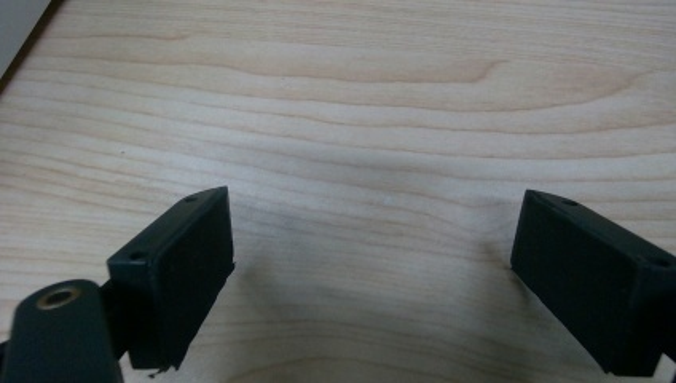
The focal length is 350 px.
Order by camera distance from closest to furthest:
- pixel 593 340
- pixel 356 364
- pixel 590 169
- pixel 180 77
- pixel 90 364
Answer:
pixel 90 364, pixel 593 340, pixel 356 364, pixel 590 169, pixel 180 77

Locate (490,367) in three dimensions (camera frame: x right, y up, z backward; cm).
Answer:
(4.0, -4.7, -9.1)

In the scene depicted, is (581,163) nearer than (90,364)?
No

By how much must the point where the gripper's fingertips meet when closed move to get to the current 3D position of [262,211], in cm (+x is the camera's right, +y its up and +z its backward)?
(-3.4, 0.0, -0.2)

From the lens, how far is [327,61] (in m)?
0.14

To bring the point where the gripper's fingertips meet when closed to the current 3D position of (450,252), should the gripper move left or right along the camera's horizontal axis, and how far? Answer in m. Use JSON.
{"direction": "right", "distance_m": 0.025}

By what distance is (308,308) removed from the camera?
10.0cm

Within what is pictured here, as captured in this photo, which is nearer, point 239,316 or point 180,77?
point 239,316

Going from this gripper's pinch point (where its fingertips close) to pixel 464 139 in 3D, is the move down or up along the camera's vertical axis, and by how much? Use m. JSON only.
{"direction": "up", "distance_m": 0.025}

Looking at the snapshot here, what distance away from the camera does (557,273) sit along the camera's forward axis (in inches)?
2.98

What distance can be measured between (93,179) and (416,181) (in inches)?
4.47

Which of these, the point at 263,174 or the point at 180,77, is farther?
the point at 180,77

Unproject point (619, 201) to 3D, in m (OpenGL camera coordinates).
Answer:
(0.090, -0.003, -0.110)

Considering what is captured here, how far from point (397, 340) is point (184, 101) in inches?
4.59

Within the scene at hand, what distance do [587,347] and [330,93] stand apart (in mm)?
109

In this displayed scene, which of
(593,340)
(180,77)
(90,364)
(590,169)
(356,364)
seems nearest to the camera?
(90,364)

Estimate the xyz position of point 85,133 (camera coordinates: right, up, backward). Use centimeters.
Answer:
(-9.7, 2.2, -13.2)

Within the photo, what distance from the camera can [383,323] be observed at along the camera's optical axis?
97mm

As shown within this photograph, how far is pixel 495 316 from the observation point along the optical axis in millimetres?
97

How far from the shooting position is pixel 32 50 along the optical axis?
15.4 centimetres

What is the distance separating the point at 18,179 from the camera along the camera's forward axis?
12.4cm

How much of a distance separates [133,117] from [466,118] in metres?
0.13

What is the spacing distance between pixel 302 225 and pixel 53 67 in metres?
0.13

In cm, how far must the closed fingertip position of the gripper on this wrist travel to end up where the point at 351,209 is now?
0.4

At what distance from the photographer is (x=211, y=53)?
0.485 feet

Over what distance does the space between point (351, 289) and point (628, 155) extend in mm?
105

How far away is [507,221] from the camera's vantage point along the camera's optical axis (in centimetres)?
10.9
